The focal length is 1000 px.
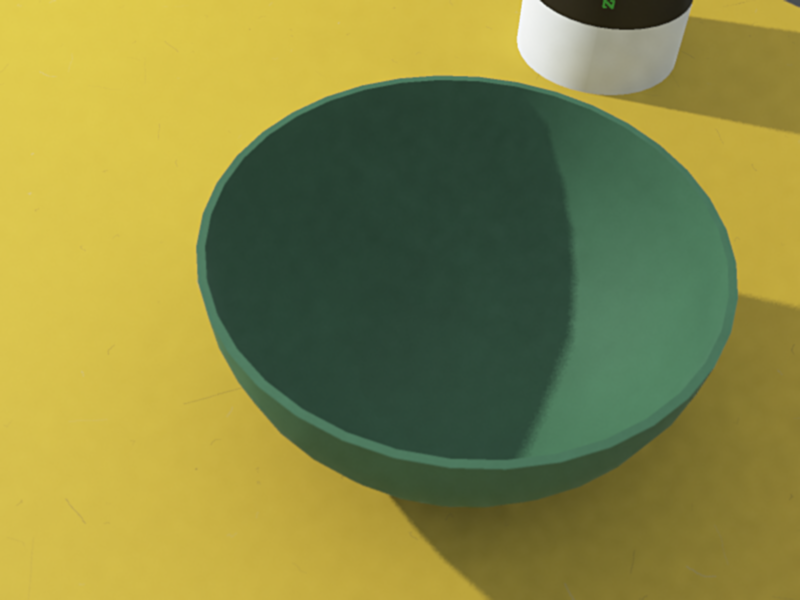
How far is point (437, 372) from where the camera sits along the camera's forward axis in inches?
15.78

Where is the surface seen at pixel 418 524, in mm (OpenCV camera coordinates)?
(7, 81, 361)

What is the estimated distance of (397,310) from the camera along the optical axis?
421mm

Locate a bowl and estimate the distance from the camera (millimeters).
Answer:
[465,287], 428 millimeters

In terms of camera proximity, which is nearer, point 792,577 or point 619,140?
point 792,577

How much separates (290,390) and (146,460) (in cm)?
6.0

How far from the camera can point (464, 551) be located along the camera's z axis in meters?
0.354

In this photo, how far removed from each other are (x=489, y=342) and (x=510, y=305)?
0.070 ft

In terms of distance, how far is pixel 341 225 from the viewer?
0.417m

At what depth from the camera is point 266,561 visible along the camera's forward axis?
34.9 centimetres

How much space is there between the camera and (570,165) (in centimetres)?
41.1

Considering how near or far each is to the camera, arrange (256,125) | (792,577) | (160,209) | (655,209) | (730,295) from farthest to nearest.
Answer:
(256,125), (160,209), (655,209), (792,577), (730,295)

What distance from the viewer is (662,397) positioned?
34.8cm

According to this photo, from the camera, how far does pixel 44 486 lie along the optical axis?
0.366m

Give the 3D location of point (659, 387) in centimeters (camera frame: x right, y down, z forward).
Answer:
(9.2, 3.1, 35.7)

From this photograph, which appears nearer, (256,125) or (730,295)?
(730,295)

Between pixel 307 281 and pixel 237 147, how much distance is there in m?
0.117

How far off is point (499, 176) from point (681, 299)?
0.318 ft
